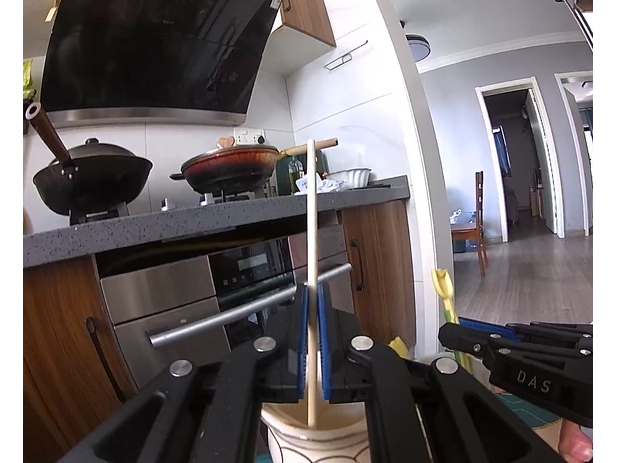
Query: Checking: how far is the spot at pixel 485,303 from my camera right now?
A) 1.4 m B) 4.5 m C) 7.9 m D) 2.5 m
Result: A
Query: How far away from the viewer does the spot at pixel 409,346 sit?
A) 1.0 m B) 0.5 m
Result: A
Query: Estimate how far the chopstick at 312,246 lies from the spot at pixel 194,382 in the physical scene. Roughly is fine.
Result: 0.1 m.
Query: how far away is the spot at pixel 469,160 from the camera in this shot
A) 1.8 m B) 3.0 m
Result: B
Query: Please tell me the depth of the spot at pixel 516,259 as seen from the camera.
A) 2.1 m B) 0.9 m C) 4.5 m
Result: A
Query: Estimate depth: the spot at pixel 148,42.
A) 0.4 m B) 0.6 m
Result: B
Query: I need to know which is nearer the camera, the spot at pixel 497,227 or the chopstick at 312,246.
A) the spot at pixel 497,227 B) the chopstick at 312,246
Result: B
